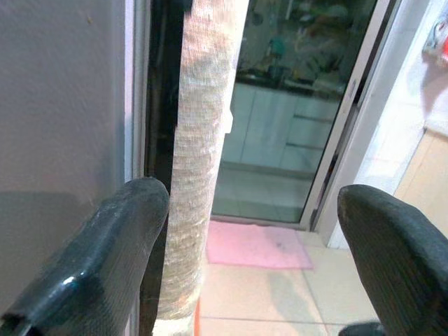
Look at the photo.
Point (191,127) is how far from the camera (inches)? 5.7 in
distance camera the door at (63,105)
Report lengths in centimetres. 12.5 cm
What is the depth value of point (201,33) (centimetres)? 12.7 cm
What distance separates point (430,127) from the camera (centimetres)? 111.1 cm
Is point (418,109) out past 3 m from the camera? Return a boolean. False
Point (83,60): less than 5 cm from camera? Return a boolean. False
